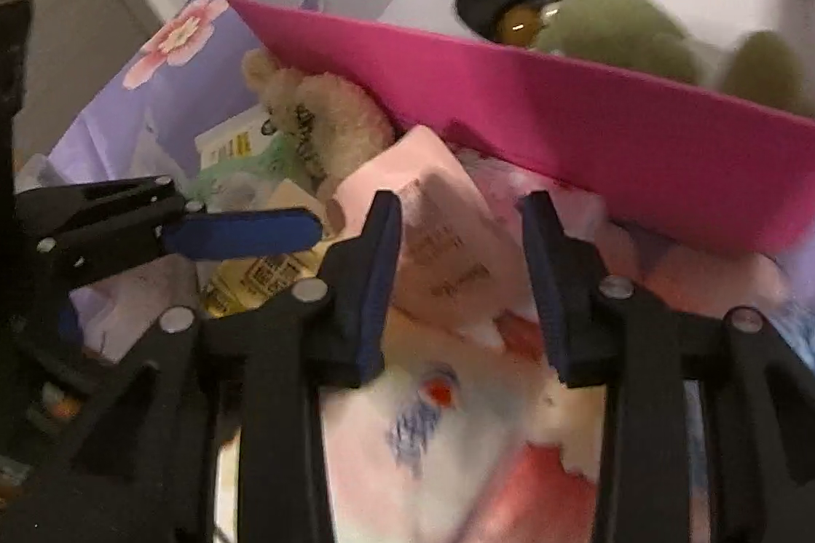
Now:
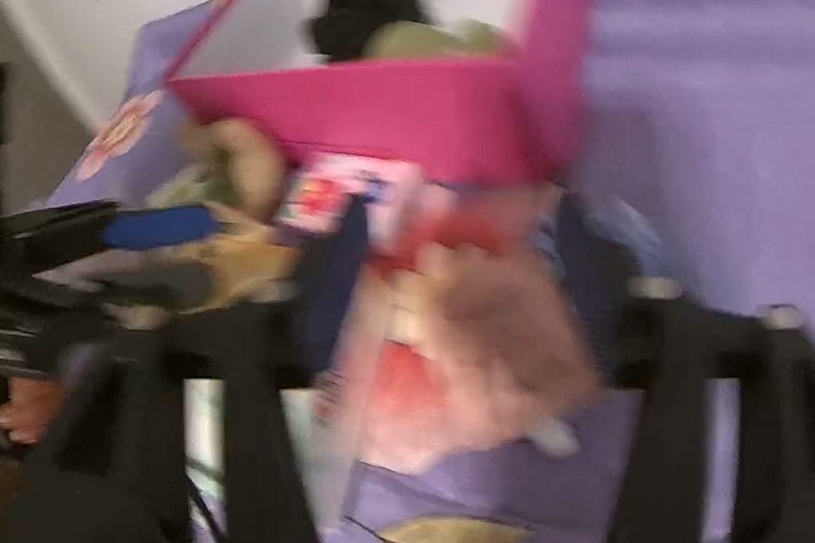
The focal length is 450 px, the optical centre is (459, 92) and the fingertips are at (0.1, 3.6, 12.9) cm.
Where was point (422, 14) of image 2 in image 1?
out of view
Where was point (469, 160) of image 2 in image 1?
[676, 208]
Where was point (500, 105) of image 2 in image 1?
[791, 175]
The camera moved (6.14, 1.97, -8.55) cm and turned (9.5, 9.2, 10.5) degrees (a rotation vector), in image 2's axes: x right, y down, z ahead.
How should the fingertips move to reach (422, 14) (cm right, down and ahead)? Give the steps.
In image 1: out of view, so can't triangulate
Depth ≈ 33.0 cm
Right of the camera = (x - centre x) * depth / focal length = (422 - 459) * 33.0 / 450 = -2.7 cm
Down from the camera = (y - centre y) * depth / focal length = (14 - 92) * 33.0 / 450 = -5.7 cm
Offset = (right, down, depth) - fingertips = (-2.7, -5.7, 33.0) - (0.1, 3.6, 12.9) = (-2.8, -9.3, 20.1) cm
Between the fingers? no
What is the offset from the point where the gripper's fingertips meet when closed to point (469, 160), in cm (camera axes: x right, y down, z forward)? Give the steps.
In image 1: (676, 208)
Lens distortion: too large to triangulate
Depth ≈ 23.3 cm
Right of the camera = (x - centre x) * depth / focal length = (469 - 459) * 23.3 / 450 = 0.5 cm
Down from the camera = (y - centre y) * depth / focal length = (160 - 92) * 23.3 / 450 = 3.5 cm
Offset = (right, down, depth) - fingertips = (0.5, 3.5, 23.3) - (0.1, 3.6, 12.9) = (0.4, -0.1, 10.4) cm
Between the fingers? no
